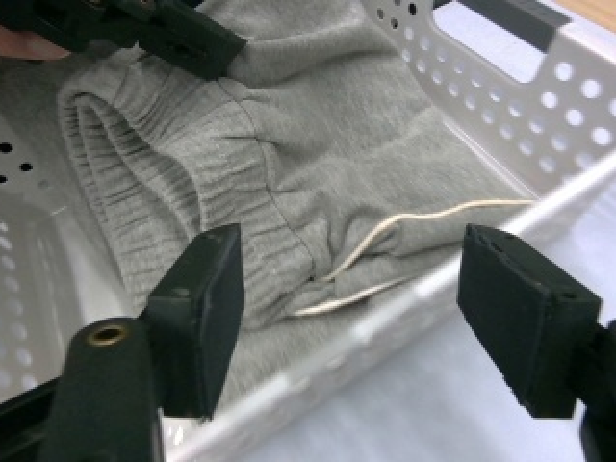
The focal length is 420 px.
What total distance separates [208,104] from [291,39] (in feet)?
0.169

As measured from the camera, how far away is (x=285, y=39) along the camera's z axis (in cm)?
19.9

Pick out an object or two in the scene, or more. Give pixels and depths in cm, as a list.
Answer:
- basket [586, 106]: 18.1 cm
- grey sweat garment [314, 126]: 21.6 cm

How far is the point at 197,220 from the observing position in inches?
7.70

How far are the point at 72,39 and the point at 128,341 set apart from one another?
11.5 cm

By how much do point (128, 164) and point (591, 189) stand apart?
19.1 cm

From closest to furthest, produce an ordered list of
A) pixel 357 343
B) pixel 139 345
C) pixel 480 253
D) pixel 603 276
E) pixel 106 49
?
1. pixel 139 345
2. pixel 480 253
3. pixel 357 343
4. pixel 106 49
5. pixel 603 276

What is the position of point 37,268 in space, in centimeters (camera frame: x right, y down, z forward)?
(-15.6, 2.2, 24.4)

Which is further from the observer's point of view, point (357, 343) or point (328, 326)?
point (328, 326)

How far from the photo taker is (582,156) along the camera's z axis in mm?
193

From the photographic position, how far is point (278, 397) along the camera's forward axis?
0.117m

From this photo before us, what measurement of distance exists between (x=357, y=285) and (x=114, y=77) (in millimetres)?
136

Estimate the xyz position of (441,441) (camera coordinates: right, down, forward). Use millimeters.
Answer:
(56, 88, 172)

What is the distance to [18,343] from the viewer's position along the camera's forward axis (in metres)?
0.199

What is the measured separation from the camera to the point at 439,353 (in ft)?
0.626

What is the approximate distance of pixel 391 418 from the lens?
0.590 feet

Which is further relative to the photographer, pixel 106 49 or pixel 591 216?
pixel 591 216

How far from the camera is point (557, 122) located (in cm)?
19.7
